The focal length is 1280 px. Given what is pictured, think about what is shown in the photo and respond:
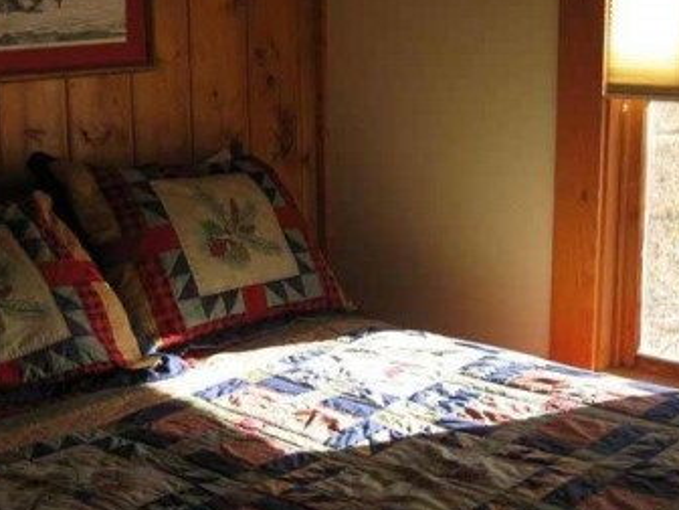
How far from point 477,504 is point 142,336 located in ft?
3.18

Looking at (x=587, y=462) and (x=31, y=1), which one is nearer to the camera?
(x=587, y=462)

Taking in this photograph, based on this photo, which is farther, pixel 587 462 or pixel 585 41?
pixel 585 41

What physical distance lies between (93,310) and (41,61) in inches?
26.5

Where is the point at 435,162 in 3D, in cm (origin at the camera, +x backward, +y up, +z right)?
(-343, 25, 26)

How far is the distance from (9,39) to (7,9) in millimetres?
67

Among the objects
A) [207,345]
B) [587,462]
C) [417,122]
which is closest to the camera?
[587,462]

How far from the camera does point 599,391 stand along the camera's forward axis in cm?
254

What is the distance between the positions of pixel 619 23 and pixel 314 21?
0.96 m

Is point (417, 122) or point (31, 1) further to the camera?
point (417, 122)

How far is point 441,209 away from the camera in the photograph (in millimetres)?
3431

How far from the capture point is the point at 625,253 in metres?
3.13

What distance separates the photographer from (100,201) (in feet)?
9.44

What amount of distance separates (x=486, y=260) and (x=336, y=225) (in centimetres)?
54

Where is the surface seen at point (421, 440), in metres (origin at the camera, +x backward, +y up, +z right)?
(-2.32, -0.33, 0.15)

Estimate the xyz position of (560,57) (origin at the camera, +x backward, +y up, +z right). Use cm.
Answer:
(-308, 48, 53)

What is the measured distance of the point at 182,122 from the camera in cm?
331

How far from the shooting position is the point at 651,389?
258 centimetres

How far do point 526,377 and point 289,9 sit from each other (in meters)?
1.39

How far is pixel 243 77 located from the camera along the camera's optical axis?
344 centimetres

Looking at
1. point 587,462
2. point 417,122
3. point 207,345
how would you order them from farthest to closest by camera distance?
point 417,122, point 207,345, point 587,462

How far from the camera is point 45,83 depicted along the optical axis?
3002mm

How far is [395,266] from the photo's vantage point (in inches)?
141
